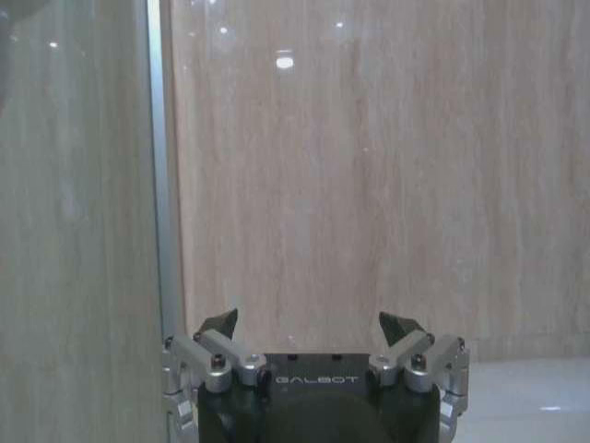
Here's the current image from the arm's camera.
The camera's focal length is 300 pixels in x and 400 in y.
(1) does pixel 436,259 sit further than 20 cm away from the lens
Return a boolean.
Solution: true
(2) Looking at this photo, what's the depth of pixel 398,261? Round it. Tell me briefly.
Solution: The camera sees pixel 398,261 at a depth of 55 cm.
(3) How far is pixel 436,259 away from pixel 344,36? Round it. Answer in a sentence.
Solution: The real-world distance between pixel 436,259 and pixel 344,36 is approximately 35 cm.
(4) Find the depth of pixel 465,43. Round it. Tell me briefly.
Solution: The camera sees pixel 465,43 at a depth of 53 cm.
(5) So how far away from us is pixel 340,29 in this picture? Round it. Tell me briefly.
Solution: The picture puts pixel 340,29 at a depth of 53 cm.
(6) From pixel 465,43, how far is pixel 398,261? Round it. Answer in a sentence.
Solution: A string stretched from pixel 465,43 to pixel 398,261 would measure 32 cm.
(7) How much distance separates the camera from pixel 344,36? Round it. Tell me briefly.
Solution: The distance between the lens and pixel 344,36 is 53 cm.
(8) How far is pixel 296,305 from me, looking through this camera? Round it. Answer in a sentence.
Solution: From the viewpoint of this photo, pixel 296,305 is 55 cm away.
